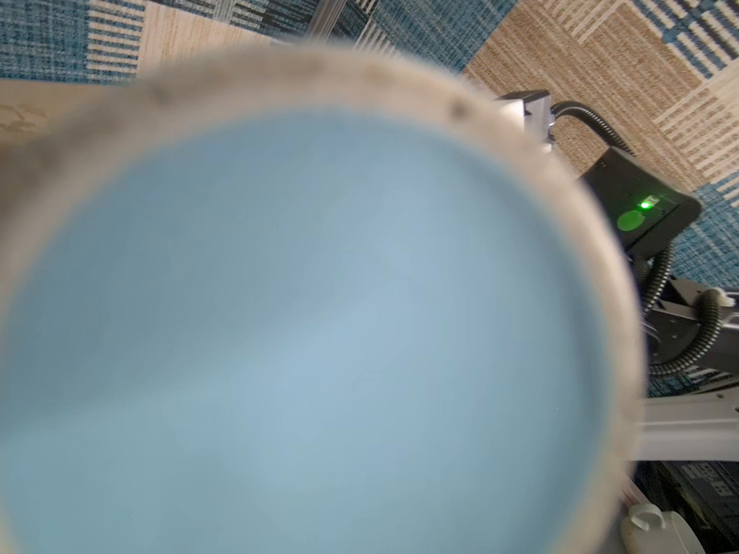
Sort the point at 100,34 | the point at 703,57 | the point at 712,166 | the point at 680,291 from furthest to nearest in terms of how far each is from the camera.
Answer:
the point at 712,166, the point at 703,57, the point at 100,34, the point at 680,291

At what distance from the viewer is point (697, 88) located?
0.478 m

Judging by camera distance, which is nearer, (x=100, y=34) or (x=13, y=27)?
(x=13, y=27)

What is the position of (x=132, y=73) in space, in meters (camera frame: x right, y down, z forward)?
(-0.380, -0.306, 0.462)

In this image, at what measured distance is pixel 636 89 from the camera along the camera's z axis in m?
0.503

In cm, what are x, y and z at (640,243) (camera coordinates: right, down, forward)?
(19.9, -2.4, 24.4)

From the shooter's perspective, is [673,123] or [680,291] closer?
[680,291]

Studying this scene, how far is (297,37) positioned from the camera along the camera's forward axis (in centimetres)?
66.3

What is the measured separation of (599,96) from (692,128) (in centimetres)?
13.0

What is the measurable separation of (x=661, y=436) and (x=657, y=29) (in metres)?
0.516

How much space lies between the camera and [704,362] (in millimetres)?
293

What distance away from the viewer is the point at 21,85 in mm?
339

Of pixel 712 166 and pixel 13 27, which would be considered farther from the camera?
pixel 712 166

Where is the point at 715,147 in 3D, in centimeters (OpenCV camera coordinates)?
(50.9, -18.0, 49.3)

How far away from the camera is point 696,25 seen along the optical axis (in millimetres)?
454

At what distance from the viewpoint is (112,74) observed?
1.447ft

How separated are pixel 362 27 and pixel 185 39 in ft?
1.152

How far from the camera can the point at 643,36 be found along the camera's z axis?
47.8 centimetres

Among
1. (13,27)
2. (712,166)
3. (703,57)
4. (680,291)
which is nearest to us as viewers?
(680,291)

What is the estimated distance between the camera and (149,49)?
1.493ft

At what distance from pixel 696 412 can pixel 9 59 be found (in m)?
0.897

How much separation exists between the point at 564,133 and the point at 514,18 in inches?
7.86

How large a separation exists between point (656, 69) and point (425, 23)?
376 mm
